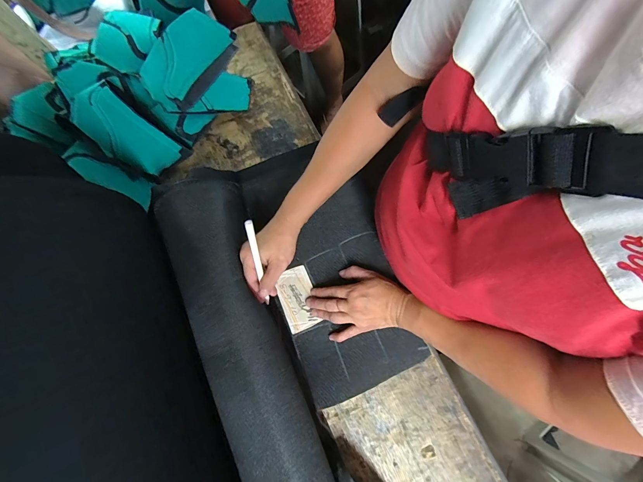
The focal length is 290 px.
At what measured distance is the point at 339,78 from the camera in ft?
3.664

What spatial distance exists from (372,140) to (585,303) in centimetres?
27.1

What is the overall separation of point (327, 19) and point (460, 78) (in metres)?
0.805

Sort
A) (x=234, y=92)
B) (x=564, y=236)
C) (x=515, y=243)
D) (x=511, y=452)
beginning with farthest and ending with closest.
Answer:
(x=511, y=452) > (x=234, y=92) > (x=515, y=243) > (x=564, y=236)

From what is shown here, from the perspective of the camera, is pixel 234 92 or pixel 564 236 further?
pixel 234 92

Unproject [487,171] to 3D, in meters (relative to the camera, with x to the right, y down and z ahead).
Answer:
(0.123, -0.052, 0.218)

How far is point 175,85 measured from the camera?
45.3 centimetres

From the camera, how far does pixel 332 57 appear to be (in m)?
1.030

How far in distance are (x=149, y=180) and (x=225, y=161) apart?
0.429ft

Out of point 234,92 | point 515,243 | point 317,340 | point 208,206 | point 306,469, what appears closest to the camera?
point 515,243

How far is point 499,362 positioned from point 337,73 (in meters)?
1.095

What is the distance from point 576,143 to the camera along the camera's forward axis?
0.544ft

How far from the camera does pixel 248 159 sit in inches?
20.74

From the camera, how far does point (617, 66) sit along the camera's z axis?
0.448 ft

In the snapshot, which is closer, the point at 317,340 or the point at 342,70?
the point at 317,340

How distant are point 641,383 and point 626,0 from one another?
221mm

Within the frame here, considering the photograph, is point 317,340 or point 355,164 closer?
point 355,164

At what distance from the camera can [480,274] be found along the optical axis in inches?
9.40

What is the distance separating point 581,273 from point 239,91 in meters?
0.558

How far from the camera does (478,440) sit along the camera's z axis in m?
0.415

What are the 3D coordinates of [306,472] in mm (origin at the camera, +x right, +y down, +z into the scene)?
(-16, 252, 320)

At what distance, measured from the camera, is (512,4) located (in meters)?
0.174

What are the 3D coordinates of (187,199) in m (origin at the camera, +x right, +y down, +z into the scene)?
(-0.179, -0.056, 0.394)
